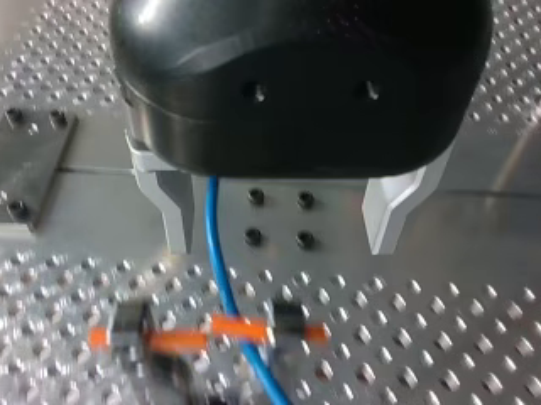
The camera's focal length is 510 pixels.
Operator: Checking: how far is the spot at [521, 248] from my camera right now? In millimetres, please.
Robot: Maybe 302 mm.
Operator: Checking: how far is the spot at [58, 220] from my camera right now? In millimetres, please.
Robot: Maybe 302 mm.
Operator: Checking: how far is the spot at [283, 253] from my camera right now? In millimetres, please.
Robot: Maybe 293 mm.
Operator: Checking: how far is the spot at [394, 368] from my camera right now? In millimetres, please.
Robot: Maybe 253 mm.
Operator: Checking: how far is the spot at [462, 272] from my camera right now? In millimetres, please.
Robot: Maybe 290 mm.
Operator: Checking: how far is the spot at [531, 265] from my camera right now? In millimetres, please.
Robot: Maybe 295 mm.
